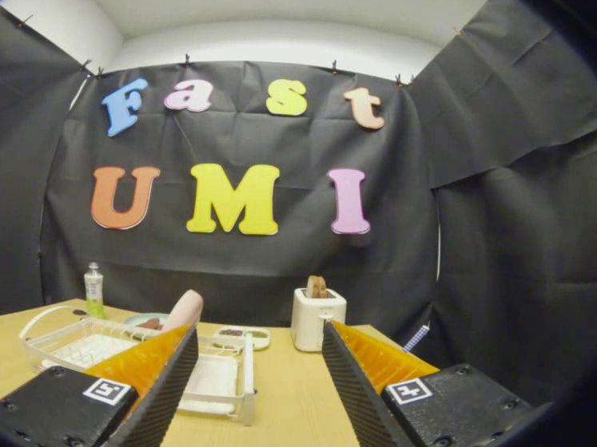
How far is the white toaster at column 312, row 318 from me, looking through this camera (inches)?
23.4

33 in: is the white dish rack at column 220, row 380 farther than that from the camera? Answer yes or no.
No

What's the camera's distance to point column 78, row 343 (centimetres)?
35.4

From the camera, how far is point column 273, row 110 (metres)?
1.067

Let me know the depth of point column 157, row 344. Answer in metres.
0.102

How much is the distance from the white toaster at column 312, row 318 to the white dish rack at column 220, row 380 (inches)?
11.2

